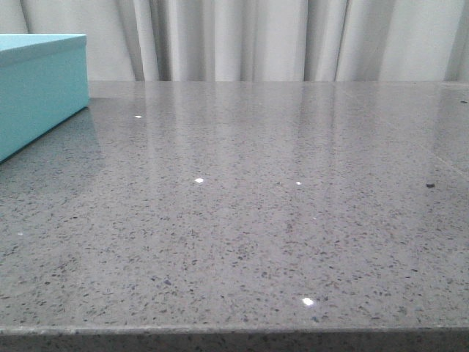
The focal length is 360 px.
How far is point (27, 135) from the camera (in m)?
0.382
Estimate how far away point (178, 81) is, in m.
0.766
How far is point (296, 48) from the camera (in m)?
0.722
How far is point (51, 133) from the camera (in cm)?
43.3
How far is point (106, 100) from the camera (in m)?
0.765
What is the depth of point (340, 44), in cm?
73.0
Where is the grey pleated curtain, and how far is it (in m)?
(129, 40), 0.788 m
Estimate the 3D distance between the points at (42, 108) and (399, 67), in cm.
70.6
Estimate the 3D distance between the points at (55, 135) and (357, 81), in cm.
60.4
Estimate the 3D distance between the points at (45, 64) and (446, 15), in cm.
73.4
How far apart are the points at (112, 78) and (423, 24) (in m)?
0.651
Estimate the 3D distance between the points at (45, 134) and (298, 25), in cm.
51.3
